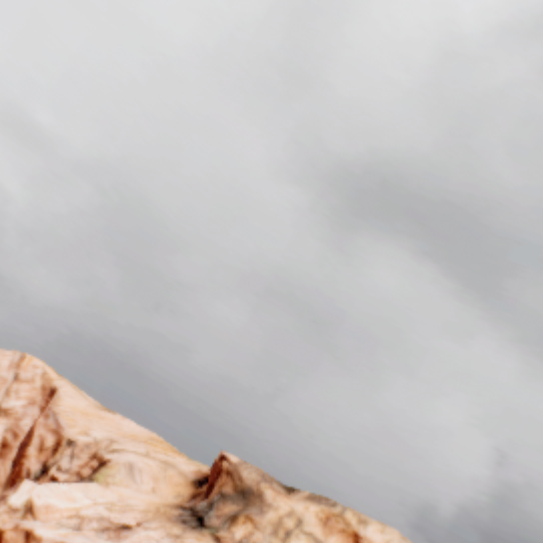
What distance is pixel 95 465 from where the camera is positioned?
38.7 m

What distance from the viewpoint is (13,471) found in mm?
41590

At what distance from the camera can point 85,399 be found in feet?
157

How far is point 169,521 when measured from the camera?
112ft

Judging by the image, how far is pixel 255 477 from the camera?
3838cm

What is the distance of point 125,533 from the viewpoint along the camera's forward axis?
32.2 m

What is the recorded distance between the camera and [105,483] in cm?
3710

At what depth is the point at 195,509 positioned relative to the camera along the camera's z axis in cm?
3683

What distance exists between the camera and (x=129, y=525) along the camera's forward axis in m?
32.9
